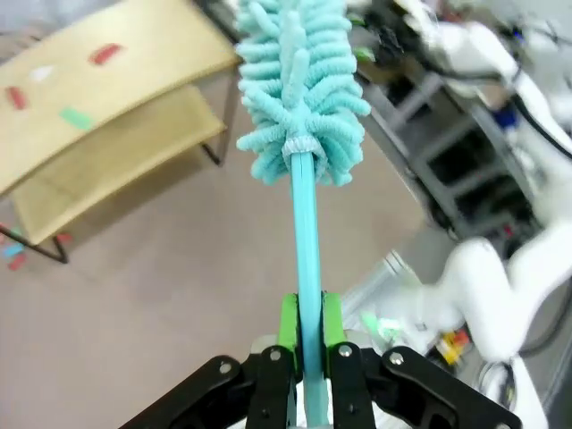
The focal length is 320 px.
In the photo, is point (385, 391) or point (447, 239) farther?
point (447, 239)

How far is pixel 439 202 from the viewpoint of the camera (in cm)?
202.1

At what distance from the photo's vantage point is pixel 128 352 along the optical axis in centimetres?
54.2

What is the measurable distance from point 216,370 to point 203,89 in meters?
0.776

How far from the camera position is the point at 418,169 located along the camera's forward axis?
6.728 feet

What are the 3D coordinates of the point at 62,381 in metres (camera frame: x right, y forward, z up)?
(-0.457, 0.477, -0.323)

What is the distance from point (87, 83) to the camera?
1.037 ft

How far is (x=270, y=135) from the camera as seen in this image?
0.137 m

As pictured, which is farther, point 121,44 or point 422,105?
point 422,105

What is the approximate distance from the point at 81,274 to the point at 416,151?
2165 mm

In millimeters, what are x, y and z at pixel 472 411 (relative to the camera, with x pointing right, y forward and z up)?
(51, 69, -53)

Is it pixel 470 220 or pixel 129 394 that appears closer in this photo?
pixel 129 394

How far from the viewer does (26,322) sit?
0.484m

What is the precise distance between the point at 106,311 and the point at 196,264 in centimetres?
21.0

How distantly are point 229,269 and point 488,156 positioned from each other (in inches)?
91.11

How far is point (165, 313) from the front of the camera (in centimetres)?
58.7

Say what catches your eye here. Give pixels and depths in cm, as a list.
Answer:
- shelf (107,98): 32.0 cm

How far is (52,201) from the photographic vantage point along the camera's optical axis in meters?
0.428
